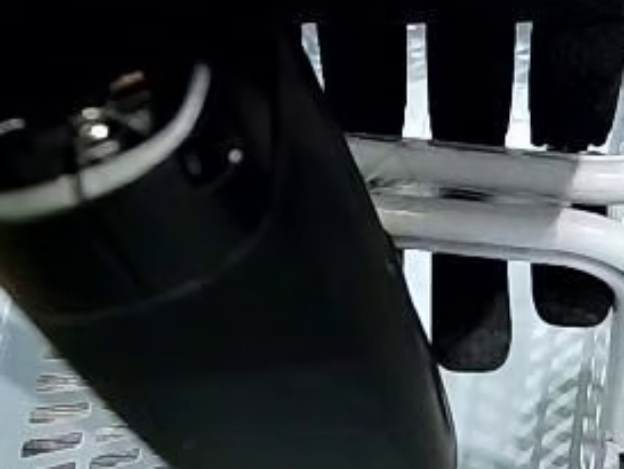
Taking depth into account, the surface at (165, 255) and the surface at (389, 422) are 0.05 m apart.
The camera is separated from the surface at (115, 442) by 0.34 m.
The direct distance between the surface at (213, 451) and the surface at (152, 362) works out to 0.02 m.
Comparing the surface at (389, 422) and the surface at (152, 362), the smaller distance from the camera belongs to the surface at (152, 362).
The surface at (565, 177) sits 0.10 m from the camera.
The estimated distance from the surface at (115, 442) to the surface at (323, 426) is 0.28 m.
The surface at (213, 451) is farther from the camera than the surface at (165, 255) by 0.02 m.
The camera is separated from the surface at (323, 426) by 0.09 m.
